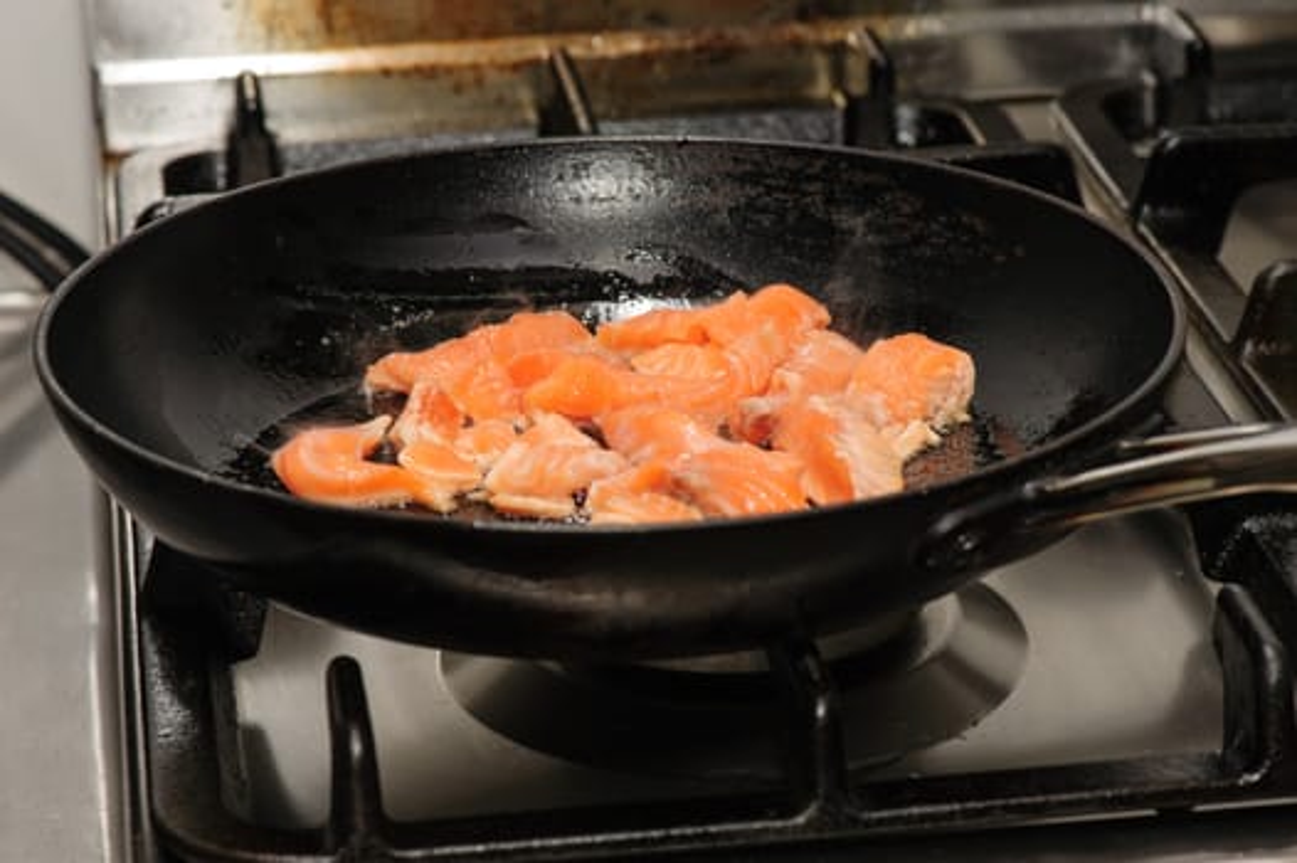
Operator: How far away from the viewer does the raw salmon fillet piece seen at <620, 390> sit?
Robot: 0.866m
